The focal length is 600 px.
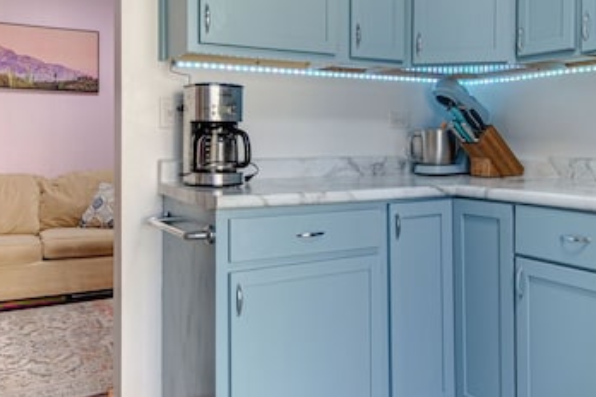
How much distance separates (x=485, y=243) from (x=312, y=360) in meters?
0.72

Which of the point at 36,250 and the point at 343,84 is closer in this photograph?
the point at 343,84

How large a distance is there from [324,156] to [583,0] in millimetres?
1217

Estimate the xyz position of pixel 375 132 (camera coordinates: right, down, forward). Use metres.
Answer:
(0.37, -0.32, 2.83)

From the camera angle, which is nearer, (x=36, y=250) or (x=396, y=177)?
(x=396, y=177)

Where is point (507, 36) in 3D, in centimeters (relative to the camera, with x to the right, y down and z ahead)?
(83, -64, 230)

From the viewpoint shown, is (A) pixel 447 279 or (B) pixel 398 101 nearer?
(A) pixel 447 279

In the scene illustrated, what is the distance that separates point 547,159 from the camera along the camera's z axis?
2.60 meters

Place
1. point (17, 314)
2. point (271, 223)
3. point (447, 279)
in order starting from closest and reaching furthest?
point (271, 223) → point (447, 279) → point (17, 314)

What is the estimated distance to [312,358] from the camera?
6.57 feet

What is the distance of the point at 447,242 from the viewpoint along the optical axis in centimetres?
222

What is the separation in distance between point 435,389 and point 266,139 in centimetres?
119

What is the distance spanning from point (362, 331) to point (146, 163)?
1026 mm

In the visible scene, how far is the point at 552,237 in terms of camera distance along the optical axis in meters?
1.84

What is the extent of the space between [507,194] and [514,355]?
54 cm

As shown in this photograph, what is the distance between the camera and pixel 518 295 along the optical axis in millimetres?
1978

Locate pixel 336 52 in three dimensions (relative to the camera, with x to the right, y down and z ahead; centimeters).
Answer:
(15, -58, 234)

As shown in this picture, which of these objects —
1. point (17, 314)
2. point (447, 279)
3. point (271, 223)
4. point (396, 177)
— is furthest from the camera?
point (17, 314)

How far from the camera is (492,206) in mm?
2062

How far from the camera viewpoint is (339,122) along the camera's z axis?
8.96 ft

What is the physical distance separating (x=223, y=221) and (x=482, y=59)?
1.26 m

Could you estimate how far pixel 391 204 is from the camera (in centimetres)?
210

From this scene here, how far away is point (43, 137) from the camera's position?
5.08 meters
